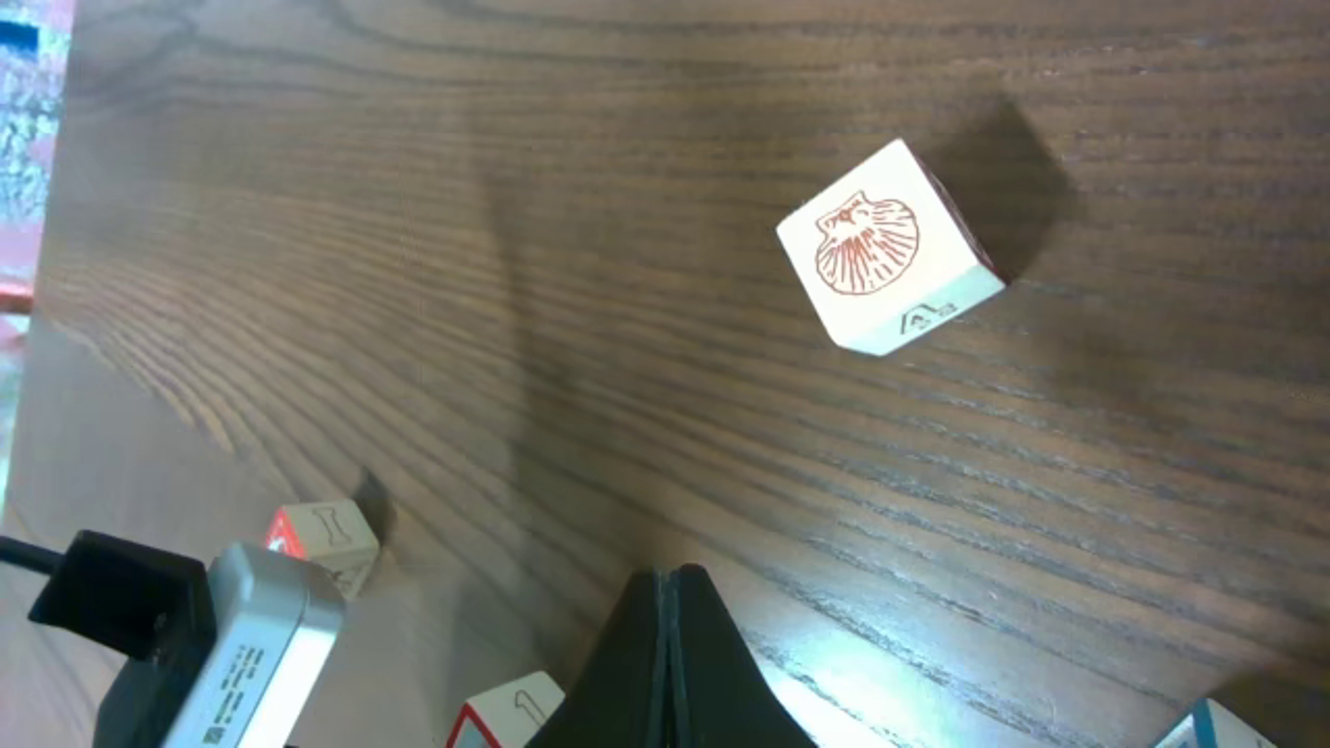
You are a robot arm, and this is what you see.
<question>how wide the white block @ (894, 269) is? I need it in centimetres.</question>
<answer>3.0 centimetres</answer>
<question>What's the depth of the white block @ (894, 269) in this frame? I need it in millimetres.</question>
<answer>126 millimetres</answer>
